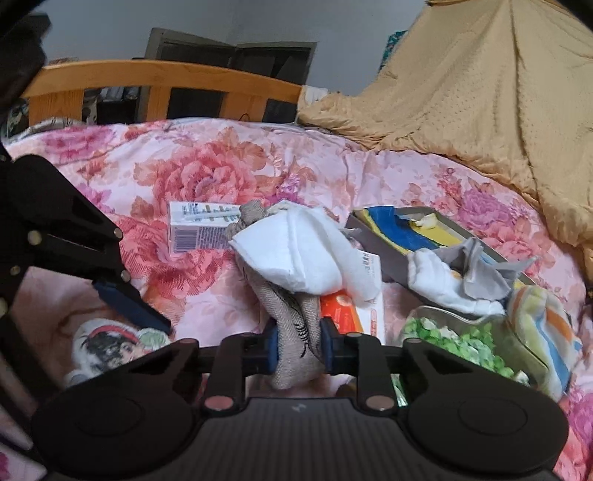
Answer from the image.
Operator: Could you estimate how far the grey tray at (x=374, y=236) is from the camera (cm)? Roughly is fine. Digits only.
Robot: 32
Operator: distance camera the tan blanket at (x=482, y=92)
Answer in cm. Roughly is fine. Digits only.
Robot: 60
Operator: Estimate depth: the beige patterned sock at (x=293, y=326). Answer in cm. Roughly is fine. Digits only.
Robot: 14
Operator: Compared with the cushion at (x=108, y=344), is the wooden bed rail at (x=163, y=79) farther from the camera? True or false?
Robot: true
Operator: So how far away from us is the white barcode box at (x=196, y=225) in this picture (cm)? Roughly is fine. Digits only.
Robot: 25
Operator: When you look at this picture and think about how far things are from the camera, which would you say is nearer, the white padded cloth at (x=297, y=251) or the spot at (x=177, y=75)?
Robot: white padded cloth at (x=297, y=251)
